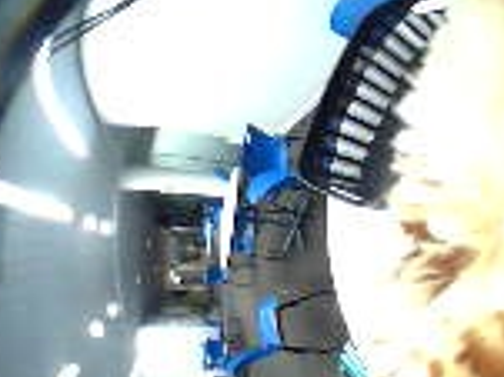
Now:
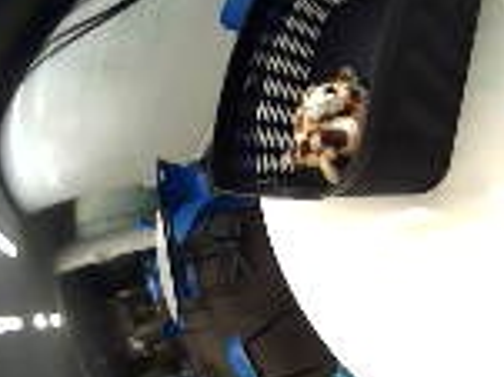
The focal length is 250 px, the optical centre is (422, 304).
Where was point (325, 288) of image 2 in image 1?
[357, 273]
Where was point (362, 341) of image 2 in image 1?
[371, 320]
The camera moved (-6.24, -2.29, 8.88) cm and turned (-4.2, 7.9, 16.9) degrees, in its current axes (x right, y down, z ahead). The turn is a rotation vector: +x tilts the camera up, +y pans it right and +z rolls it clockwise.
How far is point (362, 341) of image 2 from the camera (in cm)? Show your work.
In image 1: (371, 320)
Lens distortion: small
Corrected for the turn = (371, 320) rotated by (4.2, -7.9, -16.9) degrees = (339, 322)
Shift in x = 339 − 362 = -23 px
Pixels from centre = 339 − 422 = -83 px
Depth = (focal length × move right − pixels from centre × move ahead) ÷ shift = (250 × (-6.24) − (-83) × 8.88) ÷ (-23) = (-1560 − (-737.04)) ÷ (-23) = -822.96 ÷ (-23) = 35.8 cm
